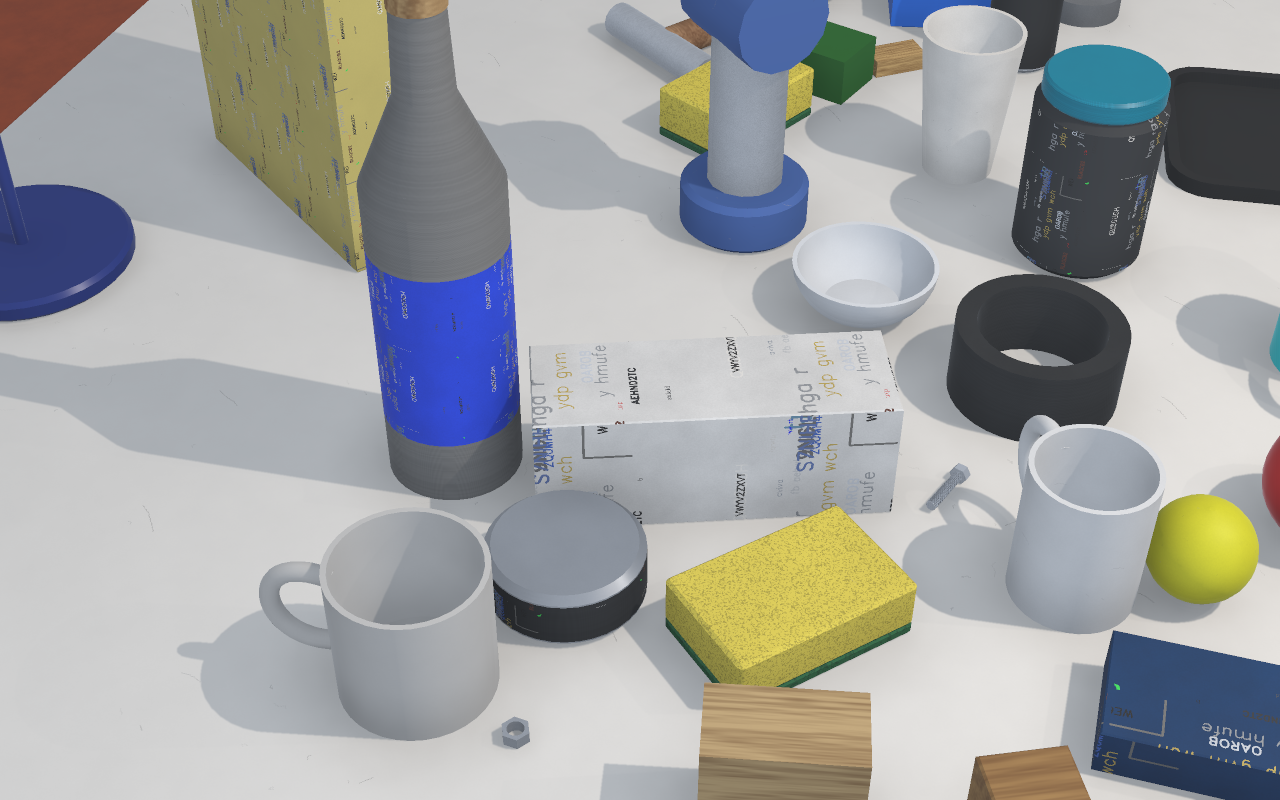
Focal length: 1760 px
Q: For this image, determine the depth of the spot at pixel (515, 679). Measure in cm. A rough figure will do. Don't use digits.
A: eighty-eight centimetres
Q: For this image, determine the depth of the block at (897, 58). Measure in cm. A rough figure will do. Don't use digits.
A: one hundred thirty-three centimetres
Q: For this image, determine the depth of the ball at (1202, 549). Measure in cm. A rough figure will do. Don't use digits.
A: eighty-nine centimetres
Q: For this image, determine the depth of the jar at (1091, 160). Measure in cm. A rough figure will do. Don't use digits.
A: one hundred eight centimetres
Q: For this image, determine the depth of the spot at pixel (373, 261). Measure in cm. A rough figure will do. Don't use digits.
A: eighty-nine centimetres
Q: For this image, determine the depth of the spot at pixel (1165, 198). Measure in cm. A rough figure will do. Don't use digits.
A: one hundred twenty-one centimetres
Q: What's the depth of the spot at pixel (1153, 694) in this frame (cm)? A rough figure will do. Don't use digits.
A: eighty-four centimetres
